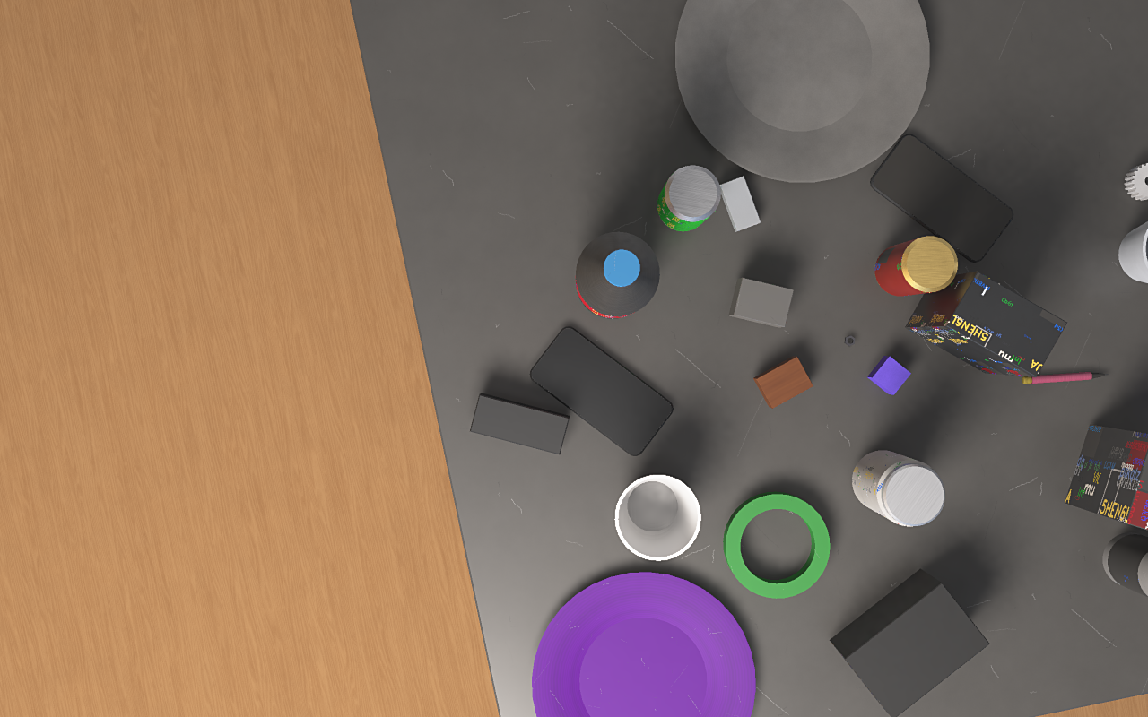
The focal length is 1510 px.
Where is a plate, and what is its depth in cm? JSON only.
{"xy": [802, 81], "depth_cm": 154.1}
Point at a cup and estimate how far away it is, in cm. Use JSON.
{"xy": [657, 517], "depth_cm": 154.7}
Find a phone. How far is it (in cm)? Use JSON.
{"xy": [942, 198], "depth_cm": 153.8}
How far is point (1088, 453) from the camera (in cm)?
152.6
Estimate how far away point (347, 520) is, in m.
2.395
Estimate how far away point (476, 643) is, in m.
2.397
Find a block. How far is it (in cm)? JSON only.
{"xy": [519, 423], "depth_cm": 150.8}
